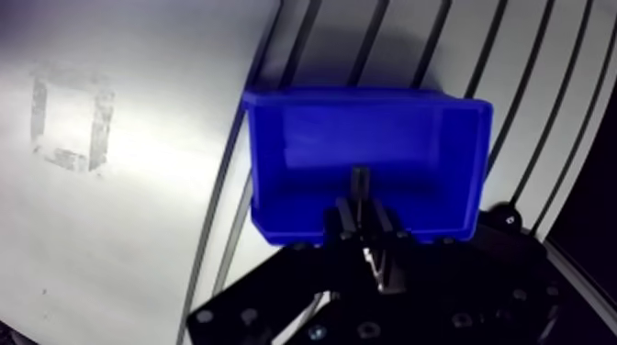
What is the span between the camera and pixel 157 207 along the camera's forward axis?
0.31 metres

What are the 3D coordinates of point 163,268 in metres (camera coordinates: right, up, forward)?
(-0.134, -0.094, 0.333)

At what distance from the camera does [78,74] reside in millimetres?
266

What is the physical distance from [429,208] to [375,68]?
0.12 metres

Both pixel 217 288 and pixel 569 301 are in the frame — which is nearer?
pixel 217 288

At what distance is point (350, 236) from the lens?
0.448 ft

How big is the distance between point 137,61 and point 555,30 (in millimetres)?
382

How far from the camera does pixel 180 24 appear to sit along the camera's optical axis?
0.828 ft

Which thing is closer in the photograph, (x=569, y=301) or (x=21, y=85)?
(x=21, y=85)

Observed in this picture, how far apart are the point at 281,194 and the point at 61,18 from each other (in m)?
0.26

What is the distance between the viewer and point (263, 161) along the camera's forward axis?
27.5 cm

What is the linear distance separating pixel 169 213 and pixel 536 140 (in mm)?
360

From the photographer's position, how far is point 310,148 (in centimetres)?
29.5

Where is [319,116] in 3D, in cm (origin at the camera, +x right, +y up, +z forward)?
(2.0, 4.8, 28.6)

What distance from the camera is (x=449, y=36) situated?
25.8 centimetres

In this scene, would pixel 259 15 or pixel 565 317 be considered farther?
pixel 565 317

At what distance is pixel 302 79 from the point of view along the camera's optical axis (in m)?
0.28

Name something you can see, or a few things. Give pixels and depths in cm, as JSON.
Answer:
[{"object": "black tray", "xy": [500, 276], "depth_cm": 10.6}, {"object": "blue bin", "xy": [367, 138], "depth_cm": 29.1}]
